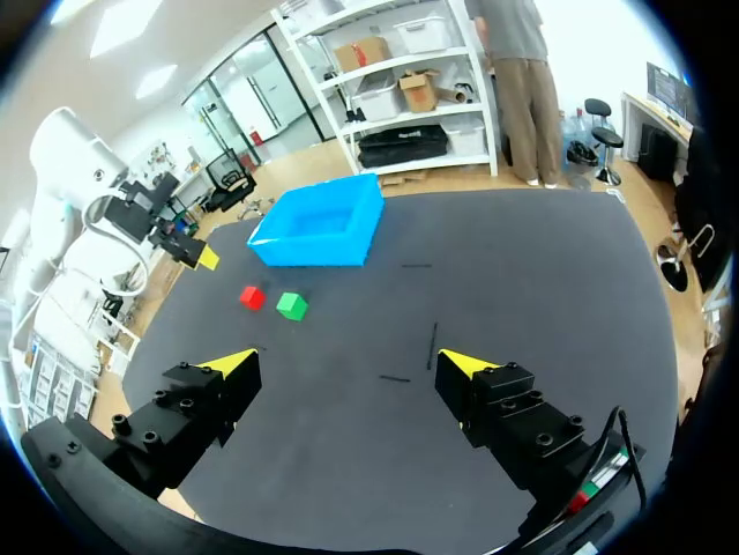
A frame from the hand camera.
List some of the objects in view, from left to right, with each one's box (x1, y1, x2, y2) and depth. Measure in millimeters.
1. black office chair: [202, 149, 256, 213], 2332 mm
2. red cube: [240, 286, 267, 311], 403 mm
3. blue plastic bin: [247, 175, 385, 266], 500 mm
4. green cube: [276, 293, 308, 321], 347 mm
5. white metal shelf: [341, 101, 483, 136], 1255 mm
6. clear plastic storage box: [352, 69, 403, 121], 1291 mm
7. black bag: [358, 125, 448, 168], 1697 mm
8. white metal shelf: [360, 153, 491, 175], 1584 mm
9. cardboard box: [400, 71, 438, 113], 1206 mm
10. clear plastic storage box: [441, 114, 487, 156], 1379 mm

